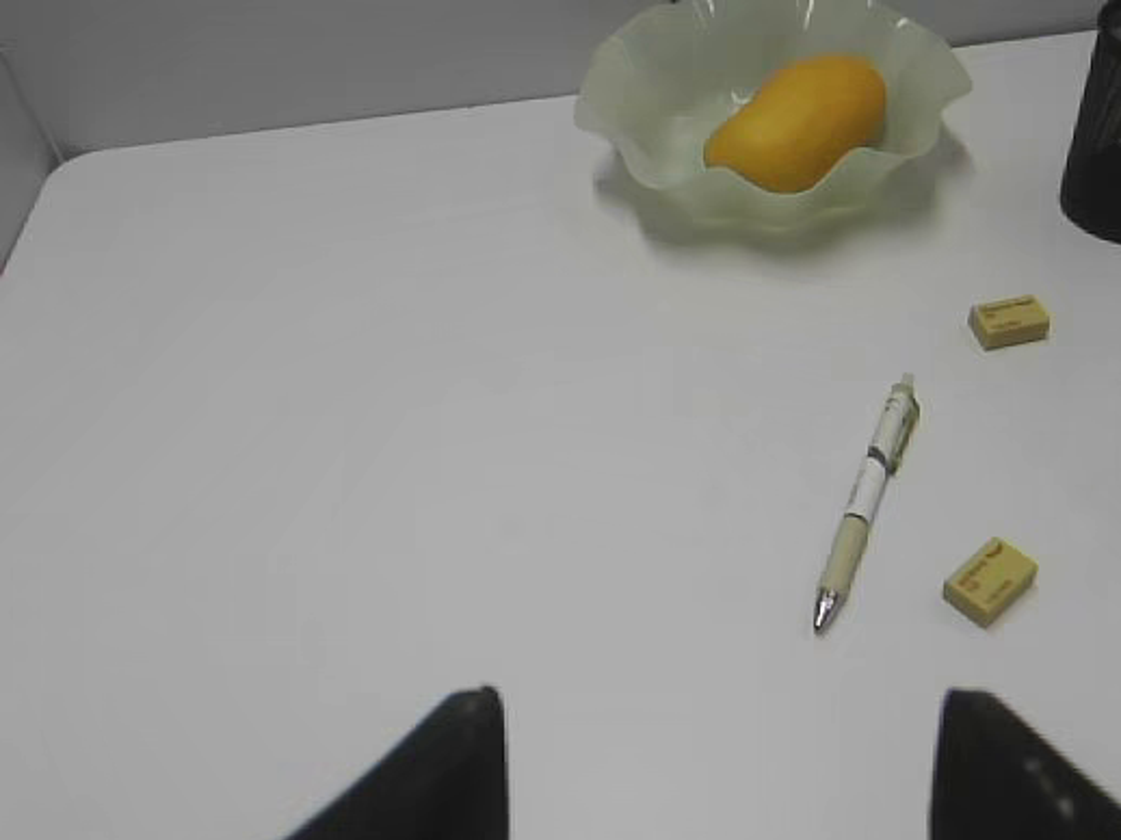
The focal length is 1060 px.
> Smaller in real life: the eraser at (992,579) or the mango at (819,107)?
The eraser
> Which horizontal direction in the frame leads the mango at (819,107) to the eraser at (992,579)?
Right
> Keeping the camera still, which direction would the pen at (897,423) have to move to be centred left-to-right in the image? Answer left or right.
Left
> Regarding the picture, is the mango at (819,107) down or up from the pen at (897,423)?
Up
> To be placed on the mango at (819,107), does the eraser at (992,579) have to go down or up in the frame?
Up
